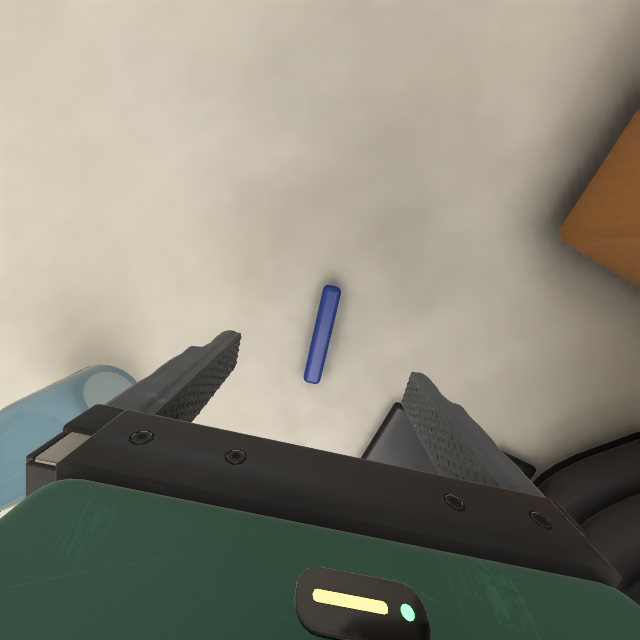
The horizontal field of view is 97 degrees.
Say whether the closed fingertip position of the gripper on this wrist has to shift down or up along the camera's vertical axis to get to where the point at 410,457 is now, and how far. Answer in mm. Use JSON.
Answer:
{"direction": "down", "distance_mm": 101}

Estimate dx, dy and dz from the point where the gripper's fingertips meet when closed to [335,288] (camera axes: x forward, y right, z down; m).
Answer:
(0.050, 0.011, -0.058)

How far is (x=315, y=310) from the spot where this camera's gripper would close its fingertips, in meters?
0.079

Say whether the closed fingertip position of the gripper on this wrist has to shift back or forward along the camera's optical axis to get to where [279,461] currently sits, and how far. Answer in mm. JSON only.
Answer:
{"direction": "back", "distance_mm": 119}

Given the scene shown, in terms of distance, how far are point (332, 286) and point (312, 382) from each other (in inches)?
3.41

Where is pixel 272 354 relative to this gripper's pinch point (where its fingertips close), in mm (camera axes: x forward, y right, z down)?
(77, -46, 0)

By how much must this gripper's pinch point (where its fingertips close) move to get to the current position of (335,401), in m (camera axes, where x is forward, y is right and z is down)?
(0.088, 0.013, 0.046)

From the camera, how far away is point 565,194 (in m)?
0.228

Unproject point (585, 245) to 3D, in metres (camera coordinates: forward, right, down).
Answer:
(0.196, 0.184, -0.052)

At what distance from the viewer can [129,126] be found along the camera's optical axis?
219 mm

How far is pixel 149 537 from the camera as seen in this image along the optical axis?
4.2 centimetres

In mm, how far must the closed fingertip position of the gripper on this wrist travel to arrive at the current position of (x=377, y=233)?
125

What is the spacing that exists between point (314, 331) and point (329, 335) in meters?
0.013

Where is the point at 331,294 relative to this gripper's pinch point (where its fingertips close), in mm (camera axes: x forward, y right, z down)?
(49, 7, -53)

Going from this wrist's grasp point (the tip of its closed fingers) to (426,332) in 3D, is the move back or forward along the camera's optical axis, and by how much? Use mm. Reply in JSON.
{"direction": "forward", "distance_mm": 72}

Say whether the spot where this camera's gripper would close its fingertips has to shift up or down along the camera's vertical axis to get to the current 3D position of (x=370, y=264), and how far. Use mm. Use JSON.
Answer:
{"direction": "up", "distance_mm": 79}

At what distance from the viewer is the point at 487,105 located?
21.4cm

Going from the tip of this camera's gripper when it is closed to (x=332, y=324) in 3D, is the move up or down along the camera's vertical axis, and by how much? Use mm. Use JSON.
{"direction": "up", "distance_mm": 28}

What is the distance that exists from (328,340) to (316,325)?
0.055 feet

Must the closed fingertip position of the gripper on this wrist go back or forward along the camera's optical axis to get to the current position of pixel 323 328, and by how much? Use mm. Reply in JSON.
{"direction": "forward", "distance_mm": 56}
